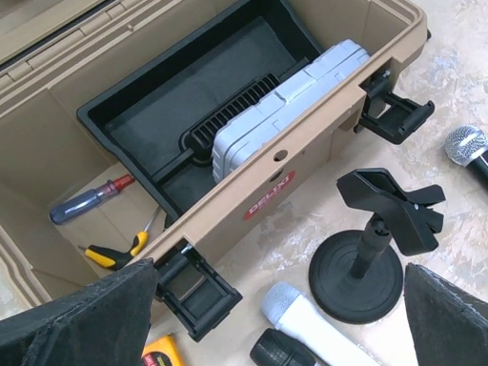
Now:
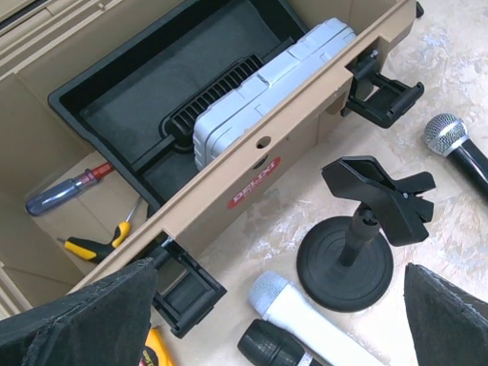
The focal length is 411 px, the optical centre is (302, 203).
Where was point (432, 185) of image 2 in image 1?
[442, 198]
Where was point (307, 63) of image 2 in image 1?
[322, 81]
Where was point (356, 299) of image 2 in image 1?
[367, 311]
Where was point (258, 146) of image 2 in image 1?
[275, 159]
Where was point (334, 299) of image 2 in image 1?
[344, 311]
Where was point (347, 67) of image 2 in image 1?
[360, 85]
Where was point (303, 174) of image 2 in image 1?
[316, 189]
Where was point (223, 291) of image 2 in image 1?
[239, 297]
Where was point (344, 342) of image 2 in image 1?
[355, 353]
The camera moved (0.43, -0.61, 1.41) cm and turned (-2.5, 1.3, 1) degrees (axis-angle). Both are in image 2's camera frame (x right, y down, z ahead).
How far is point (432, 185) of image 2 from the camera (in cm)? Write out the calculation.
Same point in image 1: (442, 198)
Lens distortion: small
Without the rotation = (442, 198) rotated by (2.5, -1.3, -1) degrees = (432, 178)
Shift in y = 178 - 185 = -7 px, too small to triangulate
Depth ≈ 27.8 cm
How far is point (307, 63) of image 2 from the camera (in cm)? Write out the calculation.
Same point in image 1: (322, 81)
Lens distortion: small
Without the rotation = (322, 81) rotated by (2.5, -1.3, -1) degrees = (311, 61)
Shift in x = 311 - 307 = 4 px, too small to triangulate
Depth ≈ 39.2 cm
